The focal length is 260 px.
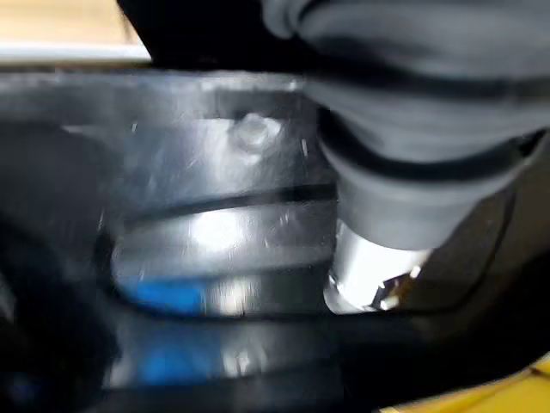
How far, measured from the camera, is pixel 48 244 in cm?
17.6

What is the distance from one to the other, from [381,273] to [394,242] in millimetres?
20

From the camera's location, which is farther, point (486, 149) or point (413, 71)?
point (413, 71)

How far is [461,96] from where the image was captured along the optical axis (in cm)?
6.9

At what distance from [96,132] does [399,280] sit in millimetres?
183

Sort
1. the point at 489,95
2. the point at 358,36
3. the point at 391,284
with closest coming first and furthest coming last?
the point at 489,95 → the point at 358,36 → the point at 391,284

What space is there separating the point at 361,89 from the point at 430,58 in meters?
0.047

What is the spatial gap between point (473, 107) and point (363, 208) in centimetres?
4.0

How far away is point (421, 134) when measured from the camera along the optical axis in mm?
66

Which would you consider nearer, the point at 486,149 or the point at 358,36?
the point at 486,149

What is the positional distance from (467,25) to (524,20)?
0.64 inches

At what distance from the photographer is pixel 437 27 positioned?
0.084 metres

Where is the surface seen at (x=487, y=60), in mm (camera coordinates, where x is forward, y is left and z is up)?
(89, -70, 52)

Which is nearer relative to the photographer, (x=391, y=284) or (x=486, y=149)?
(x=486, y=149)

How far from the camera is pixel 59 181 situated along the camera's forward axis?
15.7cm

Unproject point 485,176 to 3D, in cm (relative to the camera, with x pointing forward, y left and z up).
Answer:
(6.9, -5.3, 1.0)

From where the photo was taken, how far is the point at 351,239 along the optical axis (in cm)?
10.7

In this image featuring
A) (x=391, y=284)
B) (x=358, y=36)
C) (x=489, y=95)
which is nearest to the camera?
(x=489, y=95)

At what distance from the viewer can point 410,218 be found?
0.286ft

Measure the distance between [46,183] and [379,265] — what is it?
0.192 meters

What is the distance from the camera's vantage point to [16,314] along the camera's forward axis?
0.174m

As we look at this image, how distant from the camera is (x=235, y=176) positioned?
162 millimetres

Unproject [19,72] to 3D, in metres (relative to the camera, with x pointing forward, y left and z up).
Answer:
(0.114, 0.115, 0.062)
